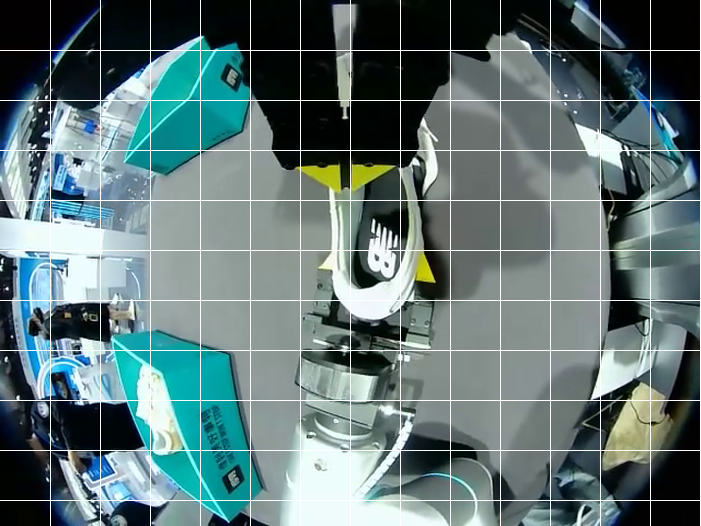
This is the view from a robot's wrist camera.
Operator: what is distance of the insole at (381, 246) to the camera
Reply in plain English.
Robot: The distance between the camera and the insole at (381, 246) comes out to 23.7 cm.
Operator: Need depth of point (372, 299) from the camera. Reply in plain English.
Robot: From the viewpoint of this photo, point (372, 299) is 17.5 cm away.
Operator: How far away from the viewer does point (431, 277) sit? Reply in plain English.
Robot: The range from the camera to point (431, 277) is 21.0 cm.
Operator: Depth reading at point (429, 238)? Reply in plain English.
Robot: The range from the camera to point (429, 238) is 25.9 cm.
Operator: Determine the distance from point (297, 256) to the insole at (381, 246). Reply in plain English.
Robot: Between point (297, 256) and the insole at (381, 246), the distance is 12.5 cm.
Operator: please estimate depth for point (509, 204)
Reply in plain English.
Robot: Looking through the camera, point (509, 204) is about 22.8 cm away.
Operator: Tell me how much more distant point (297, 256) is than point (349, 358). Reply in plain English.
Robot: The additional distance from the camera to point (297, 256), beyond point (349, 358), is 13.6 cm.
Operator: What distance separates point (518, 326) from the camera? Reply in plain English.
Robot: Seen from the camera, point (518, 326) lies at a depth of 22.3 cm.
